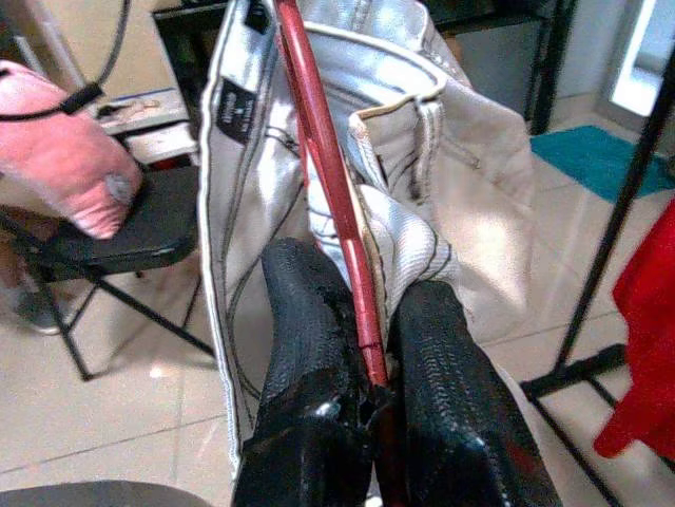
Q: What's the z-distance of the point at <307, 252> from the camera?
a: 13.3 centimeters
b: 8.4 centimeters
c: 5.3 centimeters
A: b
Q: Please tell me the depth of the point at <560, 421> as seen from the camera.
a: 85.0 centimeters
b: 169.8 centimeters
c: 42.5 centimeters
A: a
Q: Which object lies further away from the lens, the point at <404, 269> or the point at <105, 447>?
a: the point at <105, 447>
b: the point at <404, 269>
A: a
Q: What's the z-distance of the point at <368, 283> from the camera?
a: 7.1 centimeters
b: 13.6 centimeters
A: a
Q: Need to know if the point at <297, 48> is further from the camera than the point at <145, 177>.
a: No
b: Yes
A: a
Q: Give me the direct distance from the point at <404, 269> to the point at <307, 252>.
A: 1.9 centimeters
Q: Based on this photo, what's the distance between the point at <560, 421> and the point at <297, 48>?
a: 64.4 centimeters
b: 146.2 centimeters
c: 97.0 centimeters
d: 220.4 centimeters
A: c
